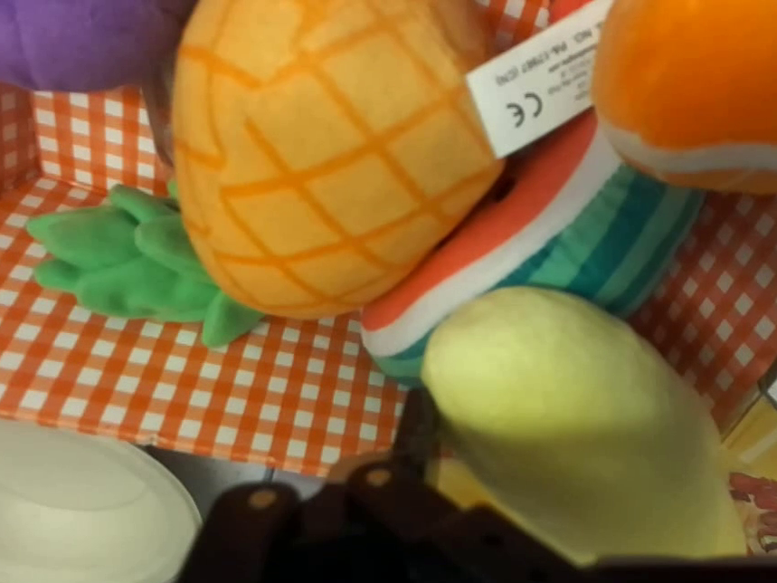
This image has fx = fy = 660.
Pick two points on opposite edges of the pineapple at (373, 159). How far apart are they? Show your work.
Physical span ~ 7.6 cm
Edges: (174, 159), (498, 159)
Span in pixels = 498 - 174 = 324 px
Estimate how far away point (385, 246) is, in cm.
15.5
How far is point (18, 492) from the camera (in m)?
0.355
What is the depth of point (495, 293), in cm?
15.3
